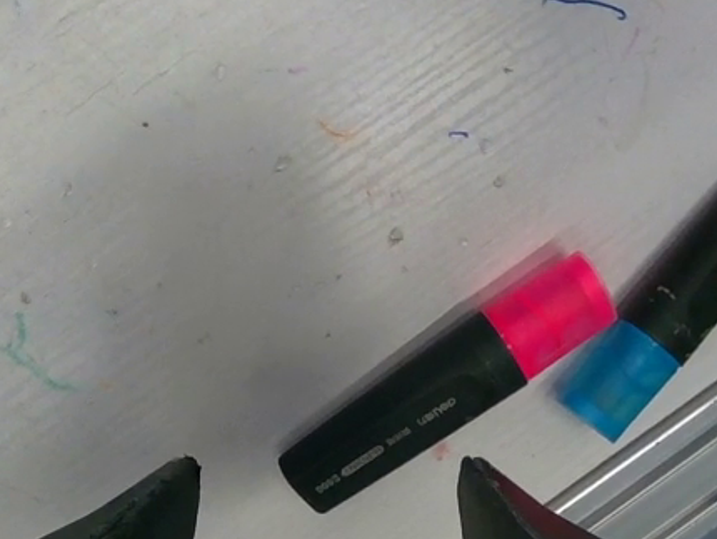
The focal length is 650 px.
Left/right offset of the blue cap at [626, 369] with respect to the end effector? Tell me briefly. Should be 0.086 m to the right.
Teleop check — nudging the hand 0.021 m forward, would it still be short of the pink cap at [559, 307]? yes
Which way should I jog the tool to line it up with the pink cap at [559, 307], left or right? Tell me briefly. I'd say right.
